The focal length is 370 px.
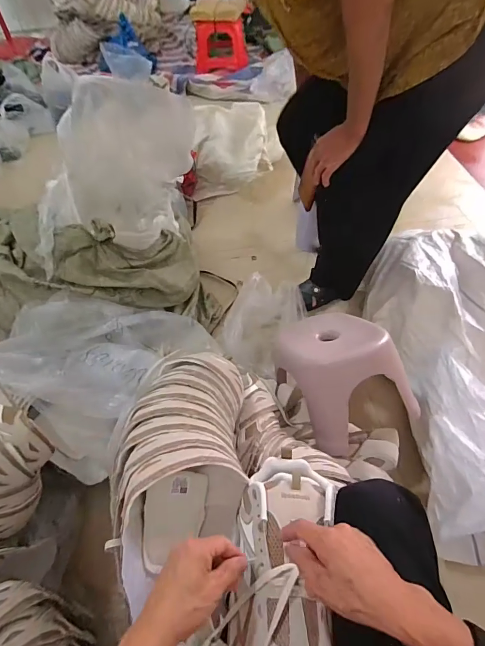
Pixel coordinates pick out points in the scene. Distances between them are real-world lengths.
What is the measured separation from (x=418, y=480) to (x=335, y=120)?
33.30 inches

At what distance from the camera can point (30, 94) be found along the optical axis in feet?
7.279

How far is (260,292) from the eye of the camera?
1.104 m

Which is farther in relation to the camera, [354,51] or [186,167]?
[186,167]

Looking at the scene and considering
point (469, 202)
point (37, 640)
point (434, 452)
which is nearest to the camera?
point (37, 640)

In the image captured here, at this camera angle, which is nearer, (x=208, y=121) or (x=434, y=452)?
(x=434, y=452)

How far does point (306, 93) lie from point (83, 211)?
22.58 inches

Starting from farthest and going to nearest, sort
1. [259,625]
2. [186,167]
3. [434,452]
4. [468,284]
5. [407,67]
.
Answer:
[186,167]
[468,284]
[434,452]
[407,67]
[259,625]

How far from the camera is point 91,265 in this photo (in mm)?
910

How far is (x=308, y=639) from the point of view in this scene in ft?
1.068

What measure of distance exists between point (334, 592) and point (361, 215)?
2.851 feet

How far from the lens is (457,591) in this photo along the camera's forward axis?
2.302 feet

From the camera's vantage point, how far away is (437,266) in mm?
1005

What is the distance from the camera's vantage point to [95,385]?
847 millimetres

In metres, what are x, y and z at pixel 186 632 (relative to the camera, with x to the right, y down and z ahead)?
(-0.049, 0.271, 0.297)

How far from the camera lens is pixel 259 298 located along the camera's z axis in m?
1.106

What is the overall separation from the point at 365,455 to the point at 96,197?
2.794 feet

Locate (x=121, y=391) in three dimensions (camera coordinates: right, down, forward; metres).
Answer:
(-0.281, 0.162, 0.844)

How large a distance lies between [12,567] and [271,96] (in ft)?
7.852

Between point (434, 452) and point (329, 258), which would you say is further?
point (329, 258)

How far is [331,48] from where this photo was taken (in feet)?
2.244

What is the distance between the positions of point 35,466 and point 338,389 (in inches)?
23.23

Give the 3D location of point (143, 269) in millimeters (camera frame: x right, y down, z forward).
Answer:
(-245, -127, 935)
